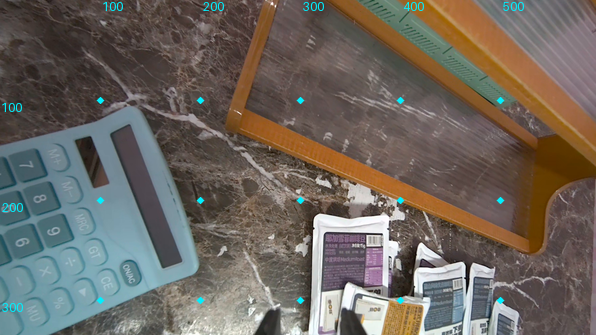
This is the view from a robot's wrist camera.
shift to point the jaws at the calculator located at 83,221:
15.3 cm left, then 0.4 cm up
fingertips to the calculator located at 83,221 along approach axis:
6.6 cm
